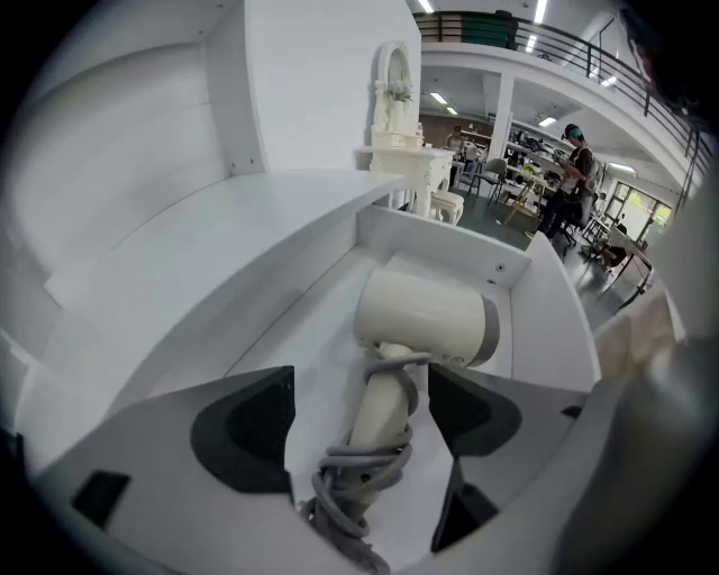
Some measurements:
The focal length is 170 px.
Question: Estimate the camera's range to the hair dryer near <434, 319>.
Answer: 11.4cm

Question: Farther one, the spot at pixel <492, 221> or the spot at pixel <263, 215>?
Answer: The spot at pixel <492, 221>

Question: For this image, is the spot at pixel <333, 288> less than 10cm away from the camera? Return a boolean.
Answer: False

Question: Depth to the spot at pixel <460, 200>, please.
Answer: 120.3cm

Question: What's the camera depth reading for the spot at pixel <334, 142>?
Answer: 73.6cm

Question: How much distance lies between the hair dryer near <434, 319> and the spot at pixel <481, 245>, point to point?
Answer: 17.6cm

